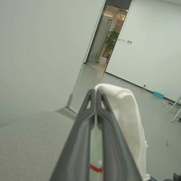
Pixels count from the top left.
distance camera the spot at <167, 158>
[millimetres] 1221 mm
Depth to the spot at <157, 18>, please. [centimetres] 332.0 cm
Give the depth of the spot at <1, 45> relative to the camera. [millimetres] 556 mm
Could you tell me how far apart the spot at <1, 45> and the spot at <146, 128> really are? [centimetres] 176.4 cm
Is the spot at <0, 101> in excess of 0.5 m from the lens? Yes
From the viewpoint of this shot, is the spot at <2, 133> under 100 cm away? Yes
